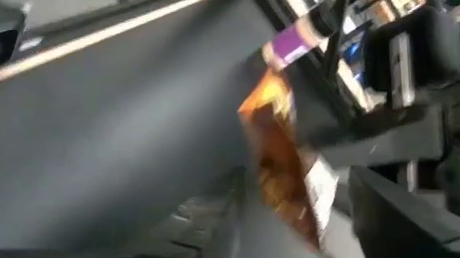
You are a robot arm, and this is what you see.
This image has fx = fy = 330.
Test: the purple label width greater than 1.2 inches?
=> yes
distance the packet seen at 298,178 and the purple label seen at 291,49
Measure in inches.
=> 15.0 inches
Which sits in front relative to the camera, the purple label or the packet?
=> the packet
